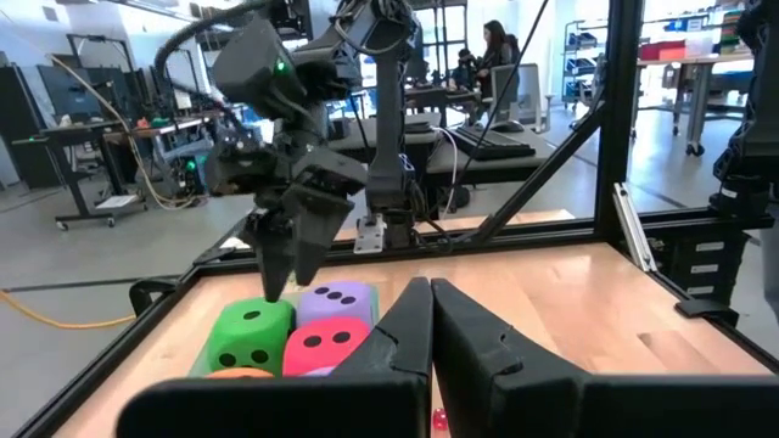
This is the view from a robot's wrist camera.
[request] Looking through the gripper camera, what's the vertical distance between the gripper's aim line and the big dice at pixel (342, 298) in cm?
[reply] 17.2 down
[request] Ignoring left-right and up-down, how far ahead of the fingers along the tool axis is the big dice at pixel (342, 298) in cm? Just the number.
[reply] 28.5
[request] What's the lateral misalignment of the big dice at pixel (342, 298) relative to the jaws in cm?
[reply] 6.6 left
